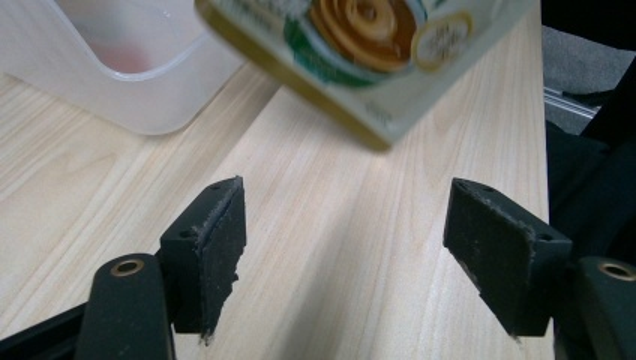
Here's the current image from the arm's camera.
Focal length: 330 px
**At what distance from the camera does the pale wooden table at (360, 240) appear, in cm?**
16.4 cm

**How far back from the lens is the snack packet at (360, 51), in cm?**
15.3 cm

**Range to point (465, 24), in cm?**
14.1 cm

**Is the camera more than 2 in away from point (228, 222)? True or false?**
true

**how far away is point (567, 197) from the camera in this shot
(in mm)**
272 mm

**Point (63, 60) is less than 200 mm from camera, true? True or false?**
true

